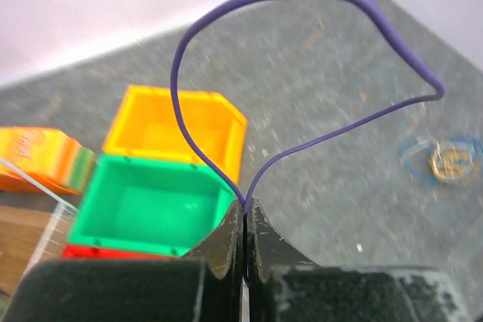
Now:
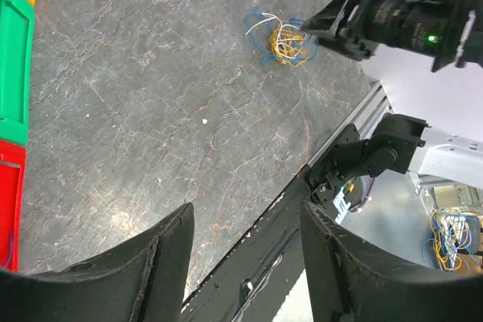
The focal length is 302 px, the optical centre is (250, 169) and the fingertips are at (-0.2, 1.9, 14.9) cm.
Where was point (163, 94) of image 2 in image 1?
[320, 227]
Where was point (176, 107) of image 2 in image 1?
[332, 236]
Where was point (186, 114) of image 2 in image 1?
[341, 242]
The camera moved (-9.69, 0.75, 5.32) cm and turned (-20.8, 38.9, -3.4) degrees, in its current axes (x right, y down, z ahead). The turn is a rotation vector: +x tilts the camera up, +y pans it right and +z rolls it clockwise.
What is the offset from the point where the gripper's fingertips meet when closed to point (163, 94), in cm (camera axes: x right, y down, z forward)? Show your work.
In image 1: (320, 227)
Lens distortion: small
With the camera's turn undone = (320, 227) rotated by (20.8, -38.9, 3.4) degrees = (101, 109)
Parallax in x = 101 - 163 = -62 px
Pixels from centre = 101 - 250 = -149 px
Depth = (focal length × move right - pixels from centre × move ahead) / parallax = (302 × (-9.69) - (-149) × 5.32) / (-62) = (-2926.38 - (-792.68)) / (-62) = -2133.7 / (-62) = 34.4 cm
Right of the camera = (x - centre x) × depth / focal length = (163 - 250) × 34.4 / 302 = -9.9 cm
Down from the camera = (y - centre y) × depth / focal length = (94 - 169) × 34.4 / 302 = -8.5 cm
From the fingertips = (right, down, depth) - fingertips = (-9.9, -8.5, 34.4) - (-0.2, 1.9, 14.9) = (-9.7, -10.4, 19.5) cm
Is that point where the fingertips would close? no
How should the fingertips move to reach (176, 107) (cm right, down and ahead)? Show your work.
In image 1: (332, 236)
Lens distortion: small
With the camera's turn undone = (332, 236) rotated by (20.8, -38.9, 3.4) degrees = (114, 119)
Parallax in x = 114 - 176 = -62 px
Pixels from centre = 114 - 250 = -136 px
Depth = (focal length × move right - pixels from centre × move ahead) / parallax = (302 × (-9.69) - (-136) × 5.32) / (-62) = (-2926.38 - (-723.52)) / (-62) = -2202.86 / (-62) = 35.5 cm
Right of the camera = (x - centre x) × depth / focal length = (176 - 250) × 35.5 / 302 = -8.7 cm
Down from the camera = (y - centre y) × depth / focal length = (107 - 169) × 35.5 / 302 = -7.3 cm
From the fingertips = (right, down, depth) - fingertips = (-8.7, -7.3, 35.5) - (-0.2, 1.9, 14.9) = (-8.5, -9.2, 20.6) cm
Is that point where the fingertips would close? no
